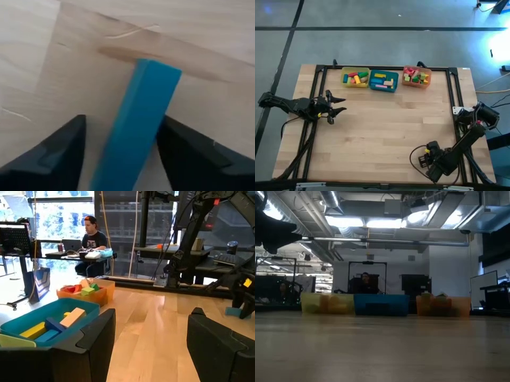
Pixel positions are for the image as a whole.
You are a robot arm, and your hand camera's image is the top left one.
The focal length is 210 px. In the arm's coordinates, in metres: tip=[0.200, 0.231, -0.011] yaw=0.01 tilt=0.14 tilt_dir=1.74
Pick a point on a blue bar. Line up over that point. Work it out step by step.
Blue bar: pixel (138, 127)
Where the gripper would land: (123, 122)
Offset right in the image ≈ 0.004 m
Offset up in the image ≈ 0.007 m (measured in the arm's xy plane; from this camera angle, the point appears below the landing spot)
Image right, in the arm's axes = (cos(yaw), sin(yaw)) = (cos(0.01), sin(0.01)) = (1.000, 0.010)
Image up, in the arm's axes = (-sin(yaw), cos(yaw)) = (-0.010, 1.000)
Move = offset right * image right + offset up * image up = 0.004 * (1.000, 0.010) + 0.007 * (-0.010, 1.000) = (0.004, 0.007) m
New position = tip + move = (0.200, 0.231) + (0.004, 0.007) = (0.204, 0.238) m
Length of the move = sqrt(0.004^2 + 0.007^2) = 0.008 m
Already lined up (within 0.02 m)? 0.008 < 0.02, so yes
